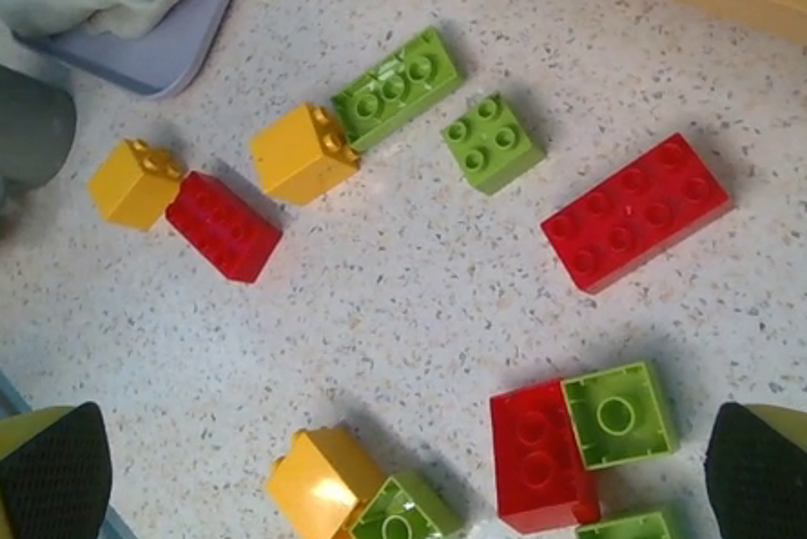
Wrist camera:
If the arm must approach the small green lego at x=488, y=142 from the side without crossing over the yellow brick at x=133, y=187 in the image, should it come from the right or left?
right
Should a centred tool travel towards or away from the left side of the frame to grab the yellow brick at x=133, y=187?
towards
To slide the yellow lego at x=327, y=480 until it touches the small green lego at x=488, y=142, which way, right or left, must the yellow lego at x=327, y=480 be pushed as seen in the image?
right
